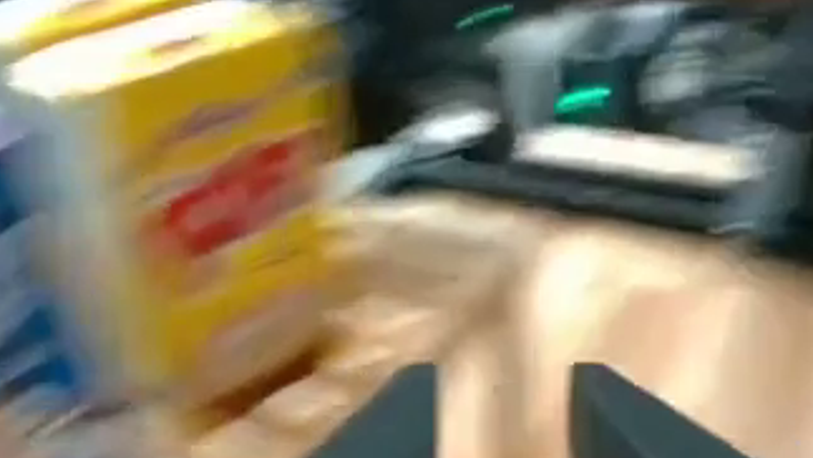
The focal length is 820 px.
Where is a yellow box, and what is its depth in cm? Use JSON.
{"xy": [177, 106], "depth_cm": 22.0}
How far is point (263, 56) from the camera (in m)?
0.235
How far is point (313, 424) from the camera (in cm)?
27.7
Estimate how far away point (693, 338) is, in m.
0.583
